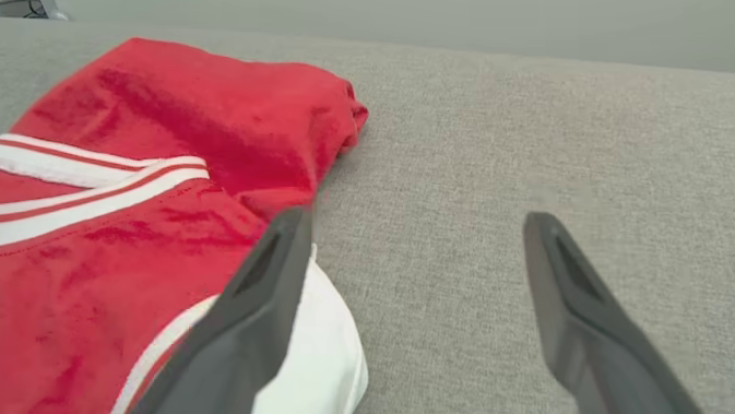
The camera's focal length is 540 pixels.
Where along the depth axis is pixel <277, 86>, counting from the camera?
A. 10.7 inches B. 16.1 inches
A.
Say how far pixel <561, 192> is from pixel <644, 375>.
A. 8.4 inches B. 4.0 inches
A.
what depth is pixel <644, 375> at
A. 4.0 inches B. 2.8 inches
B.
